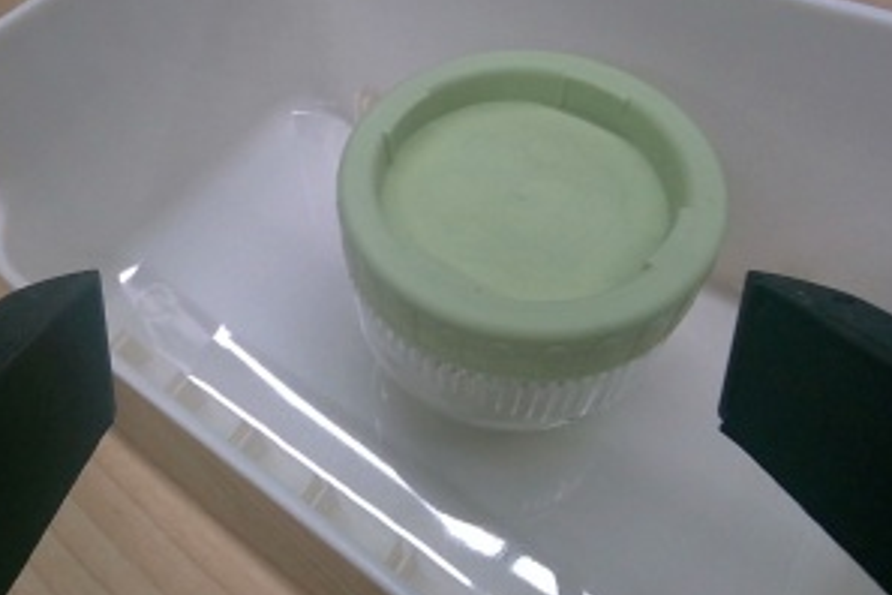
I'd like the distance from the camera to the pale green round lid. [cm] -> Roughly 14.7 cm.
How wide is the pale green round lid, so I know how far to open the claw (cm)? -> Roughly 7.6 cm.
